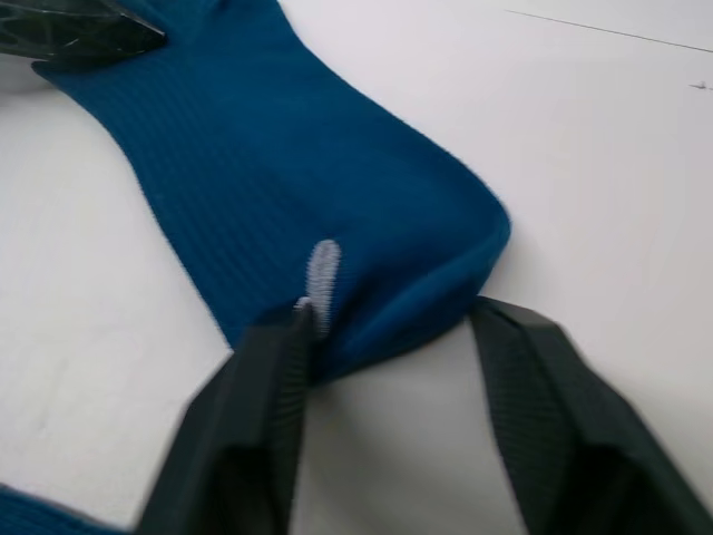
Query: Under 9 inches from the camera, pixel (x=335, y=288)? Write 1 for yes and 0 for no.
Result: 1
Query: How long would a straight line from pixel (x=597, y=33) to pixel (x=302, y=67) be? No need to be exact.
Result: About 5 inches
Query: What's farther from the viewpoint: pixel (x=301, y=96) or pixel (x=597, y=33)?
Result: Pixel (x=597, y=33)
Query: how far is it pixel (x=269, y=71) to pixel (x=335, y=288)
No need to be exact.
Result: About 4 inches
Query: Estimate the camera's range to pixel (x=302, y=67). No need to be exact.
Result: About 6 inches
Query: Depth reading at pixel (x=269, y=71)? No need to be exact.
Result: About 6 inches
